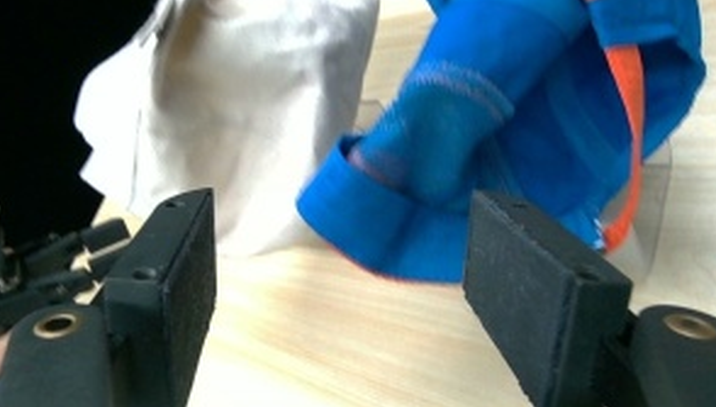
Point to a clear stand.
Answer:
(649, 222)

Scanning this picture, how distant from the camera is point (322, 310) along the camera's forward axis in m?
0.376

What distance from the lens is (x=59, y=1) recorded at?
123.5 cm

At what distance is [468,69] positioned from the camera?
18.4 cm

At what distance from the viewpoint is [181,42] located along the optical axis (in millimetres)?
246

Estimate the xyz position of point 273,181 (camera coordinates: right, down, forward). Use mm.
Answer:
(-46, -12, 283)

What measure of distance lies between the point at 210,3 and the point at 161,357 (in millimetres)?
219

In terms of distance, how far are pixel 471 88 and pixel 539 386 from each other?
12.2 centimetres

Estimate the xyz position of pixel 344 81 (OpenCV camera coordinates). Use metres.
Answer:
(-0.008, -0.064, 0.278)

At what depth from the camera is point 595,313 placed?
0.074 meters

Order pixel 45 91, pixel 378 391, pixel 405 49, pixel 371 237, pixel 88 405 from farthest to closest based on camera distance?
pixel 45 91, pixel 405 49, pixel 378 391, pixel 371 237, pixel 88 405

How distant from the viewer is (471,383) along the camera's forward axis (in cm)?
30.4

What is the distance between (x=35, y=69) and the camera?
1.184 metres

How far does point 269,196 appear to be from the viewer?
0.930ft

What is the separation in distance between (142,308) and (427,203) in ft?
0.464

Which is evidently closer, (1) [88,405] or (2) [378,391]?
(1) [88,405]

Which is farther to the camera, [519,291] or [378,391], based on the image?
[378,391]

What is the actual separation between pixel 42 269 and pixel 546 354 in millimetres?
455
